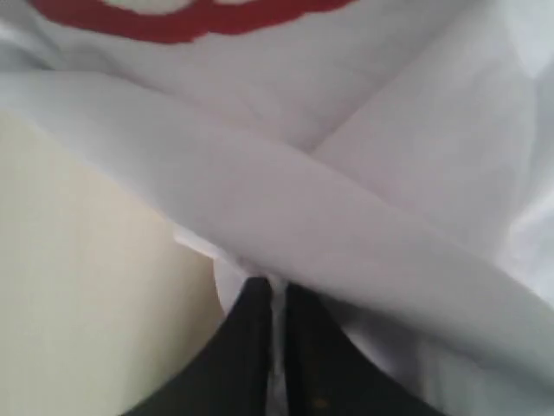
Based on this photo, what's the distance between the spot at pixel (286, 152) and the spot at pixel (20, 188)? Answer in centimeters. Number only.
10
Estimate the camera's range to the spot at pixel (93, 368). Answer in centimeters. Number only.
15
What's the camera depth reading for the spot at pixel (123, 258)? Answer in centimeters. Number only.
16
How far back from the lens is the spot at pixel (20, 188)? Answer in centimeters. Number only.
15
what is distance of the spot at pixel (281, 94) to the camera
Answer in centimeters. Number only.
16
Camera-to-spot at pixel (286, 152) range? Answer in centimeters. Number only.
16
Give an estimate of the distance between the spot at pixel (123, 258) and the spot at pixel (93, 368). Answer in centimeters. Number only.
4
